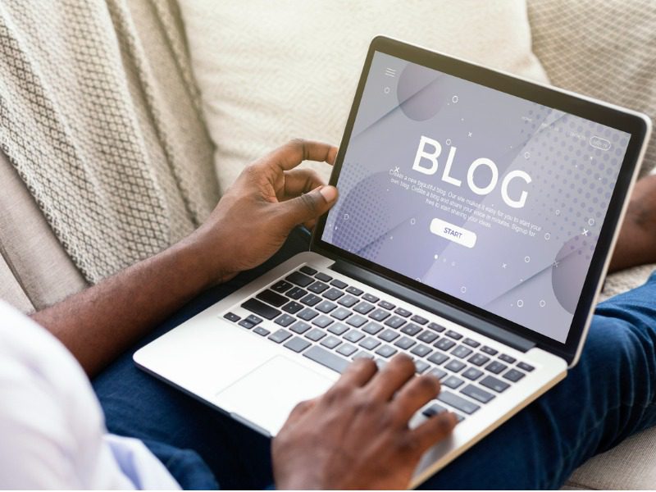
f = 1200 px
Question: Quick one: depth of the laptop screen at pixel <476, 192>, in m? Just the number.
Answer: 0.953

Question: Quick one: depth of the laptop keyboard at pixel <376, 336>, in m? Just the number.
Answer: 0.942

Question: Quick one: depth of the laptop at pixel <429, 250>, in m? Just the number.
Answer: 0.977

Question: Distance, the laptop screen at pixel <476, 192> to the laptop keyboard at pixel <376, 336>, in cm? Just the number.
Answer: 14.0

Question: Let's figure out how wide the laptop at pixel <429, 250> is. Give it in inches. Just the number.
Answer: 10.3

